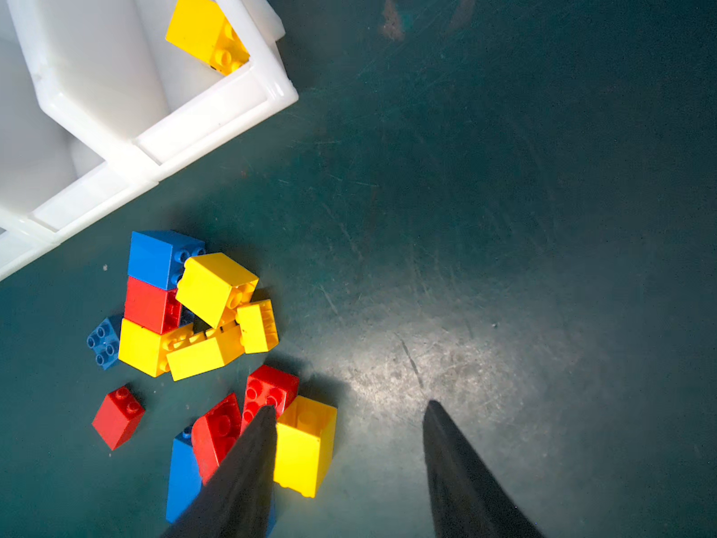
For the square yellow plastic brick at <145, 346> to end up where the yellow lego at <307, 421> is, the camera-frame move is 12.5 centimeters right, 3.9 centimeters down and 2.7 centimeters back.
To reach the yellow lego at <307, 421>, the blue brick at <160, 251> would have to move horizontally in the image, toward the right.
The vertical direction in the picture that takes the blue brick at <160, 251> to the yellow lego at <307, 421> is down.
